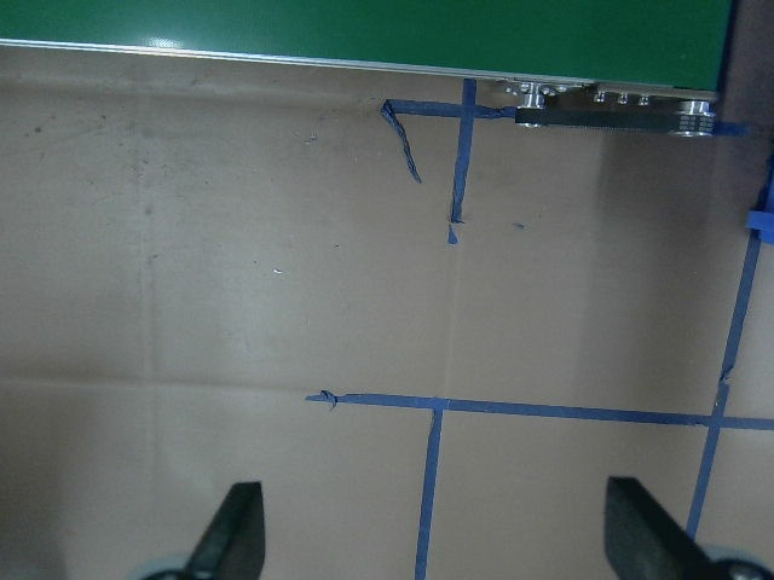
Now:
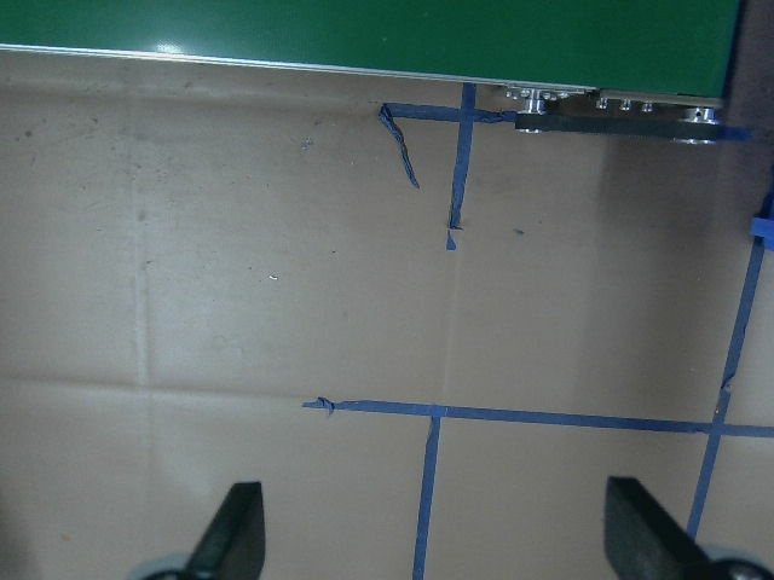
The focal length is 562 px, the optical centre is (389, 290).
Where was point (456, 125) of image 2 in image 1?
[457, 120]
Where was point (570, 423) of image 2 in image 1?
[571, 416]
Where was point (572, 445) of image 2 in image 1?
[573, 438]
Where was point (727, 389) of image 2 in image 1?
[726, 381]
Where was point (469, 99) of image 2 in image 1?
[470, 95]
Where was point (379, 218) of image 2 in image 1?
[381, 212]
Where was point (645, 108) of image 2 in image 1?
[642, 101]
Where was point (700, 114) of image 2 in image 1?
[696, 106]
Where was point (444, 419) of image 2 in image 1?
[446, 412]
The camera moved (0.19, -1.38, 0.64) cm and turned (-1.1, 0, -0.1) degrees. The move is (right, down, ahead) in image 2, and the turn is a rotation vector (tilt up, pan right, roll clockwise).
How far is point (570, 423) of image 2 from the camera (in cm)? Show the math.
In image 1: (571, 416)
Lens distortion: small
With the camera's turn undone = (571, 416) rotated by (1.1, 0, 0.1) degrees = (570, 405)
Disparity in y = 405 − 423 = -18 px
Pixels from centre = 405 − 290 = 115 px
Depth = (focal length × move down − pixels from centre × move ahead) / disparity = (562 × (-1.38) − 115 × 0.64) / (-18) = (-775.56 − 73.6) / (-18) = -849.16 / (-18) = 47.2 cm
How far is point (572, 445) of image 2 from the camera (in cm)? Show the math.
In image 1: (573, 438)
Lens distortion: small
With the camera's turn undone = (573, 438) rotated by (1.1, 0, 0.1) degrees = (572, 427)
Disparity in y = 427 − 445 = -18 px
Pixels from centre = 427 − 290 = 137 px
Depth = (focal length × move down − pixels from centre × move ahead) / disparity = (562 × (-1.38) − 137 × 0.64) / (-18) = (-775.56 − 87.68) / (-18) = -863.24 / (-18) = 48.0 cm
